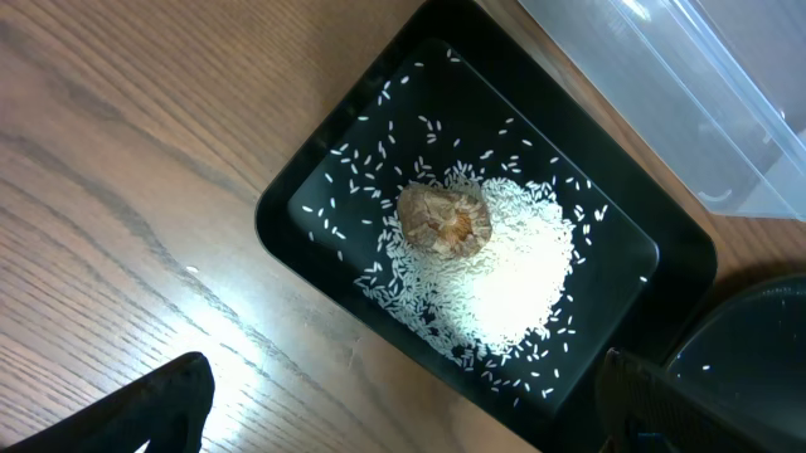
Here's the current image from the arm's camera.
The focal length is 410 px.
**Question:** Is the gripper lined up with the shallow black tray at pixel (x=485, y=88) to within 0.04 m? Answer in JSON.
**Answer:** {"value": false}

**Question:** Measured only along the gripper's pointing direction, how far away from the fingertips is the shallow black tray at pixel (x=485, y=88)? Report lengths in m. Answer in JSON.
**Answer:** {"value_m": 0.224}

